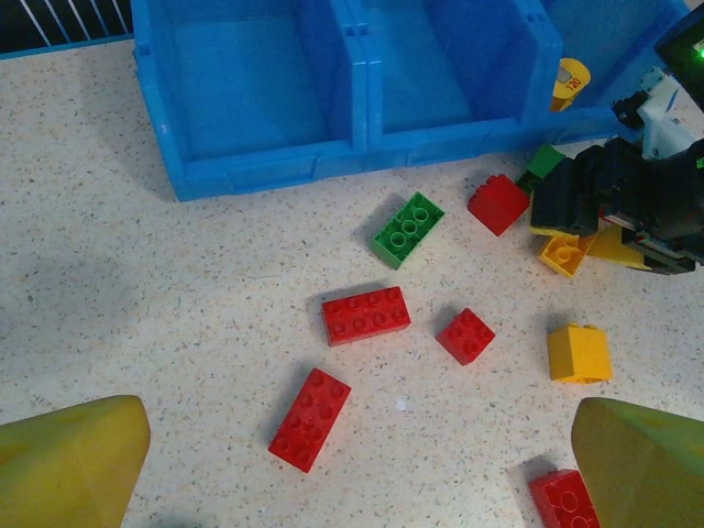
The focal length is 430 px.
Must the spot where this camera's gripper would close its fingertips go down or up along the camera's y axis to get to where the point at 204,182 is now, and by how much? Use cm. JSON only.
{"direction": "up", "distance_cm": 9.5}

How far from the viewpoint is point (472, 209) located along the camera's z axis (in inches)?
15.42

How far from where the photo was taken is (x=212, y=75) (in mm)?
418

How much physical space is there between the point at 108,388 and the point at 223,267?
12.0cm

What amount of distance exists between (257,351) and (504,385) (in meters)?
0.20

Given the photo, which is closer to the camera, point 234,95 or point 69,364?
point 69,364

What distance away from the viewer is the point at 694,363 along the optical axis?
36.8cm

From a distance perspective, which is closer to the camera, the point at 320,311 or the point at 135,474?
the point at 135,474

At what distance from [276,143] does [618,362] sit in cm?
35.7

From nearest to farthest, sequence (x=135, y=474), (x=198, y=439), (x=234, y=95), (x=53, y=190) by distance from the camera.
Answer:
(x=135, y=474) < (x=198, y=439) < (x=53, y=190) < (x=234, y=95)

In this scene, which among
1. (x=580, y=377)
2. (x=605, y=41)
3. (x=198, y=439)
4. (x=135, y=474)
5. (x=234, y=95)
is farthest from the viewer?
(x=605, y=41)

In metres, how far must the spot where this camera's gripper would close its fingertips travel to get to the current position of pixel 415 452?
0.25

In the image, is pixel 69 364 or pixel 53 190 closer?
pixel 69 364

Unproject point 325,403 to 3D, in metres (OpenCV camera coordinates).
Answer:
(-0.019, 0.098, 0.301)

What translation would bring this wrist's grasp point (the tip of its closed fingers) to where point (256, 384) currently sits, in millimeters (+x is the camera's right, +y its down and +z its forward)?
(-72, 55, 224)

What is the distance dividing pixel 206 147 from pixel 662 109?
1.223 feet

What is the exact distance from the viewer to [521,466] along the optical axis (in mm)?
318

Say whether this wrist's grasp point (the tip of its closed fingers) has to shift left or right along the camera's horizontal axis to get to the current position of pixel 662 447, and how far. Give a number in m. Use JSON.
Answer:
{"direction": "right", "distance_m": 0.048}

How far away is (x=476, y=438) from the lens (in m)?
0.32

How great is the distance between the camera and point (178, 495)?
0.931ft

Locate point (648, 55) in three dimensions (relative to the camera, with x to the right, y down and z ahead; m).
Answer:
(0.286, -0.200, 0.408)

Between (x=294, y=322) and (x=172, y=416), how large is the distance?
0.11 meters

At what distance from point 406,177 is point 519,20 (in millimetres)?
158

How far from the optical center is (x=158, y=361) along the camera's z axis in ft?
1.03

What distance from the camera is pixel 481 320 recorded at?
338 millimetres

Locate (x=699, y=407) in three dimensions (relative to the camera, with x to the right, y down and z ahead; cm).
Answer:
(28.9, 12.0, 35.3)

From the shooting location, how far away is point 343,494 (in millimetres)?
296
